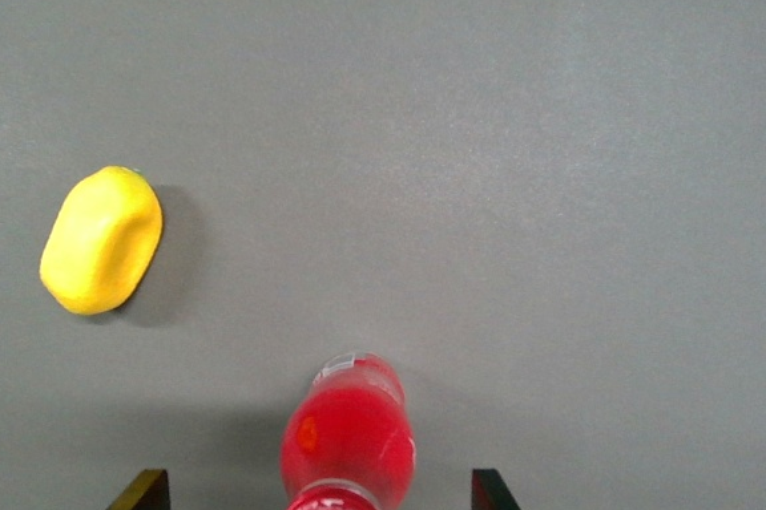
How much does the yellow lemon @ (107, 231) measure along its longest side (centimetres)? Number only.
7.8
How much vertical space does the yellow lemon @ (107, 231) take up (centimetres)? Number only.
4.7
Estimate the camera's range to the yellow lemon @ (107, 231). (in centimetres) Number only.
25.3
